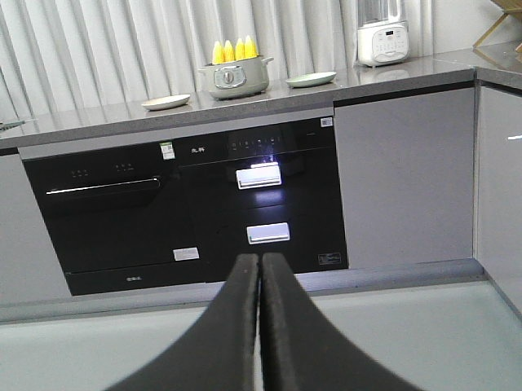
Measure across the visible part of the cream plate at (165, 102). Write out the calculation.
True span: about 17.8 cm
Endpoints: (144, 107), (190, 98)
Apparent span = sqrt((190 - 144)^2 + (107 - 98)^2) = 47 px
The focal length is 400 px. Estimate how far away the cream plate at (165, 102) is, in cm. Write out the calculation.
Depth = focal length * true span / apparent span = 400 * 17.8 / 47 = 151.5 cm
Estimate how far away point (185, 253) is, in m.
1.641
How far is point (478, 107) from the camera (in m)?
1.326
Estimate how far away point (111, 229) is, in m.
1.616
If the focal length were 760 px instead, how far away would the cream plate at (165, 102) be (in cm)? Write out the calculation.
Depth = focal length * true span / apparent span = 760 * 17.8 / 47 = 287.8 cm
